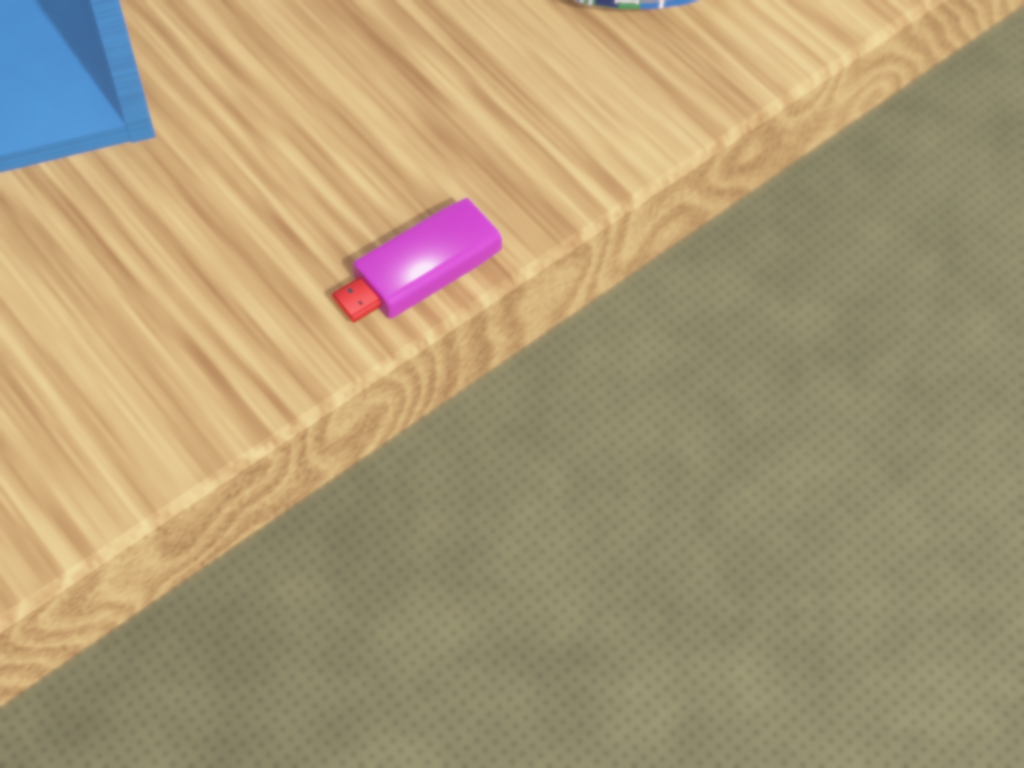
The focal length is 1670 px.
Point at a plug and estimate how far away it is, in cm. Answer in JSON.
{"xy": [419, 262], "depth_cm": 33.9}
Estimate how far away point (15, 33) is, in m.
0.372
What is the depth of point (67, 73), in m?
0.366
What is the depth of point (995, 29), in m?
1.461
